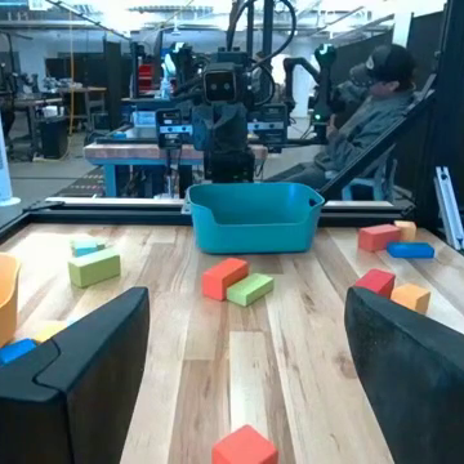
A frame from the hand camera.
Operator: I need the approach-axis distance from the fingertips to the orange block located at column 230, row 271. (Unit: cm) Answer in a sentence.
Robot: Measured along the approach axis, the fingertips are short of the orange block located at column 230, row 271 by 36.9 cm.
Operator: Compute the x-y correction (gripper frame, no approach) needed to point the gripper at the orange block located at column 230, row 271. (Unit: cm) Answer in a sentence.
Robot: The alignment correction needed for the orange block located at column 230, row 271 in the gripper frame is 0.8 cm to the right and 16.0 cm down.
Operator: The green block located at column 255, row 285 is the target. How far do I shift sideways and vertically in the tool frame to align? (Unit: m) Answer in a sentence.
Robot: The sideways and vertical offset from the gripper's axis to the green block located at column 255, row 285 is 0.039 m to the right and 0.173 m down.
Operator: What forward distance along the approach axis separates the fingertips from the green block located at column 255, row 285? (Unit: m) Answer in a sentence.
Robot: Moving straight along its axis, the tool tip reaches the level of the green block located at column 255, row 285 after 0.358 m.
